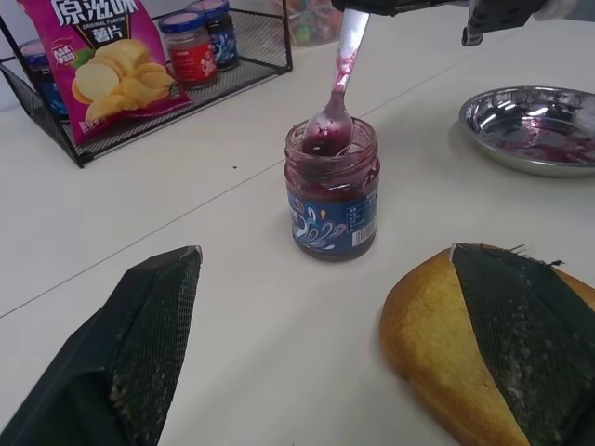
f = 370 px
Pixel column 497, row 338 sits 8.0 cm from the camera.
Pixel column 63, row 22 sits 32.0 cm from the camera.
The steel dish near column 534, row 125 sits 33.0 cm from the camera.
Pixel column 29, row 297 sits 24.1 cm from the camera.
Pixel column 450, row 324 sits 17.8 cm from the camera.
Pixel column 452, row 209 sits 26.4 cm from the camera.
